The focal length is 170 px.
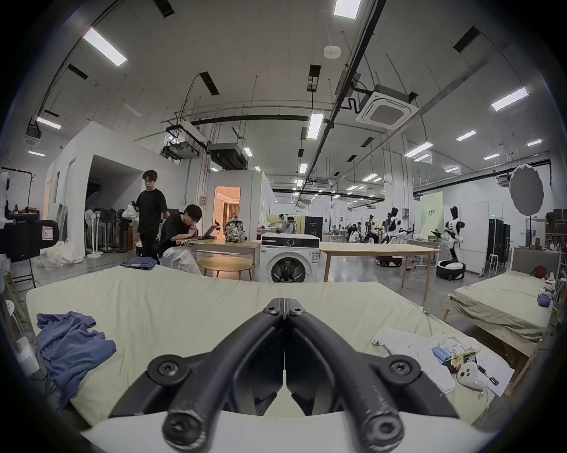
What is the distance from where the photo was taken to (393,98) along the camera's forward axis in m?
1.972

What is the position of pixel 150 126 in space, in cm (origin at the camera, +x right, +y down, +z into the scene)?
(-562.3, -427.4, 477.8)

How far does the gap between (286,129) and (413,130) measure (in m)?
5.628

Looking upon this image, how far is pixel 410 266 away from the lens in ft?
11.374

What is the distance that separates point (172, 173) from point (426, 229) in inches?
342.79

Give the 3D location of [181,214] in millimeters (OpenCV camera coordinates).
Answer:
(-1269, -152, 1845)

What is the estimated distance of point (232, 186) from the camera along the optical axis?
6584mm

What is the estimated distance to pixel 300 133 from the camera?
7021 millimetres

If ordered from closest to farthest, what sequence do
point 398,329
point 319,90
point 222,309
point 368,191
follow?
point 398,329 < point 222,309 < point 319,90 < point 368,191

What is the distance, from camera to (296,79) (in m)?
3.754

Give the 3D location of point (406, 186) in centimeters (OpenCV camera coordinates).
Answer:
(500.8, -164.2, 554.5)

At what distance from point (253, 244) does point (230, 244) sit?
0.253 metres

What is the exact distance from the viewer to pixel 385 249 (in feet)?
5.704

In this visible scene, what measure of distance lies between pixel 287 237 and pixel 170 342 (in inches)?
53.54

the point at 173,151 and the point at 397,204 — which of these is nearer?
the point at 173,151

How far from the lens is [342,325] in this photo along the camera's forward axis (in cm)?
58.4

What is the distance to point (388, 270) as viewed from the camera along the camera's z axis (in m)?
3.584

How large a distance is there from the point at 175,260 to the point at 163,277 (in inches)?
33.44

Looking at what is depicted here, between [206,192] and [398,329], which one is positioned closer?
[398,329]

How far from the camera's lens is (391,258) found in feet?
12.022

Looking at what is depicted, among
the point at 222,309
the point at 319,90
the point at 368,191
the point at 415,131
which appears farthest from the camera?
the point at 368,191

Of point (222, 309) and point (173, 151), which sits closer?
point (222, 309)

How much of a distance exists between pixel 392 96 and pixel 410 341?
347.2 centimetres
